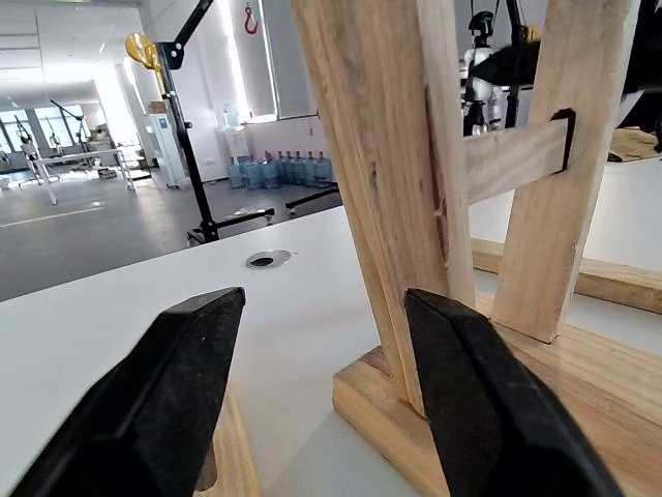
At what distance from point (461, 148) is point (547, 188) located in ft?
0.302

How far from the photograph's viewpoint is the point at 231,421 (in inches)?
6.94

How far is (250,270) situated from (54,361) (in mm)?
188

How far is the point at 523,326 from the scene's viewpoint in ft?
0.656

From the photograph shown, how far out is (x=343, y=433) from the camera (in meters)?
0.172

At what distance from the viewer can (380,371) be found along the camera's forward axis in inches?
7.01

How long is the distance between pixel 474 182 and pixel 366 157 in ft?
0.153

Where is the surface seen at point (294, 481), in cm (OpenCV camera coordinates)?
(-1.8, 10.2, 15.2)

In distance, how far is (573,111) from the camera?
5.83 inches

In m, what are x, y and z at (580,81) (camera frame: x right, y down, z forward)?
(0.115, -0.087, 0.143)

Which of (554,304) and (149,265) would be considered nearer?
(554,304)

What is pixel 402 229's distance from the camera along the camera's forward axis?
0.363 ft

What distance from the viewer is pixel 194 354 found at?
0.224 feet

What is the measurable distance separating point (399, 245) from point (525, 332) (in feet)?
0.462

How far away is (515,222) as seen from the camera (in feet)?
0.598

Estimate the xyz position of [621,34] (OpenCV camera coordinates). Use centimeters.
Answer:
(12.2, -9.9, 12.8)

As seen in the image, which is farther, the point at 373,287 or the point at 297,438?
the point at 297,438

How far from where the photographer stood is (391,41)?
8.9cm

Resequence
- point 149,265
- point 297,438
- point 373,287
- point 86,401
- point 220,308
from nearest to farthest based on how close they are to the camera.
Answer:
point 86,401
point 220,308
point 373,287
point 297,438
point 149,265

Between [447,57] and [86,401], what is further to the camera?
[447,57]

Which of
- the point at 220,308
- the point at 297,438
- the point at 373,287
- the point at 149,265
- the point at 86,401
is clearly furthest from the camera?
the point at 149,265

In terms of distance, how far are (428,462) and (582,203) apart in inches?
5.72
